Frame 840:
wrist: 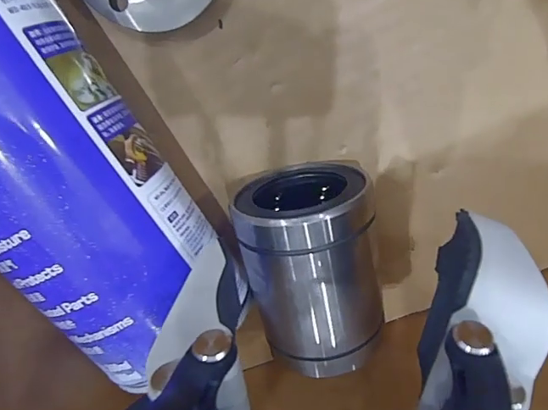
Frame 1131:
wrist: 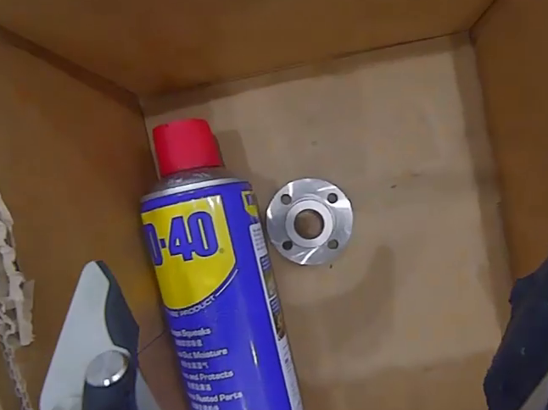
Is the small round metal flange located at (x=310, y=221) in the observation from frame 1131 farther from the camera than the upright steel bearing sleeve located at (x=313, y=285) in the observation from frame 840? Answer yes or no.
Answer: yes
